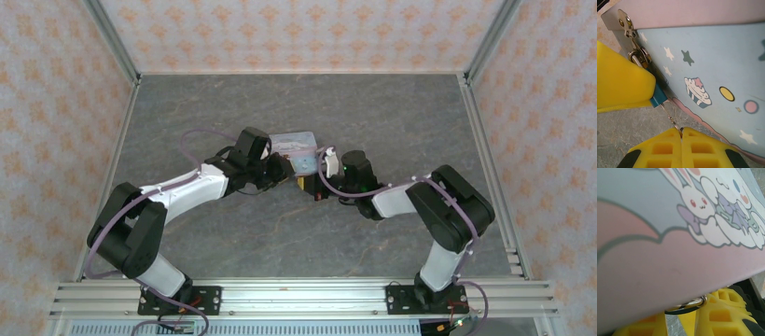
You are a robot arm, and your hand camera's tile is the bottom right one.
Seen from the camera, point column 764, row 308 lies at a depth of 14.7 cm.
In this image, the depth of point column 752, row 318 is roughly 6.3 cm.
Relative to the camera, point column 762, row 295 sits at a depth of 62.2 cm.
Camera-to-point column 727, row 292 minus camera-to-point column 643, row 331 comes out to 7.9 cm.
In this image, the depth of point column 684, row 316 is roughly 12.0 cm.
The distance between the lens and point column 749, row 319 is 6.3 cm.
